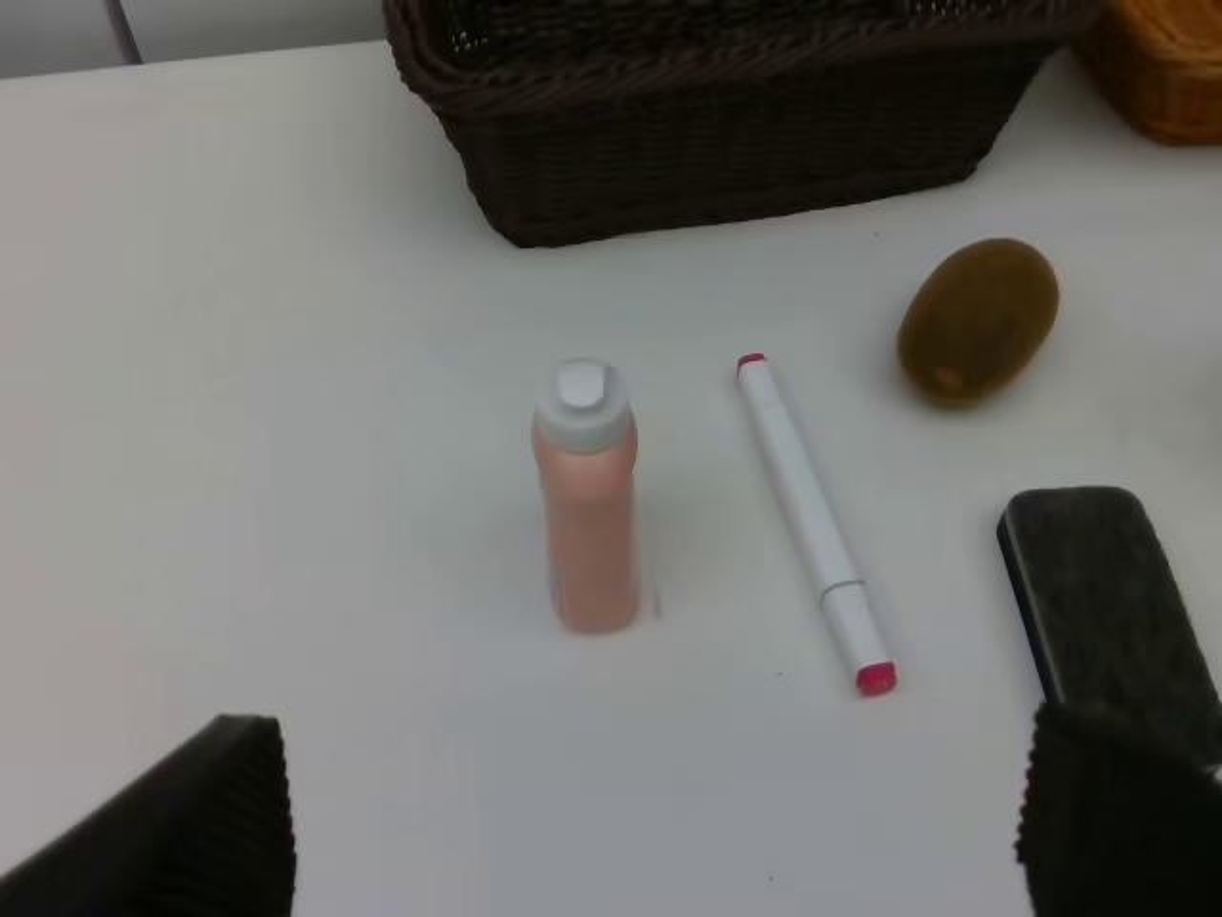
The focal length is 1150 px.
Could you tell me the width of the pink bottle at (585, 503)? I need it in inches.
1.2 in

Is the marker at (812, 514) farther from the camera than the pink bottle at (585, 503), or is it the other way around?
the marker

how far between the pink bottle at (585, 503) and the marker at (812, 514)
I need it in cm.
11.5 cm

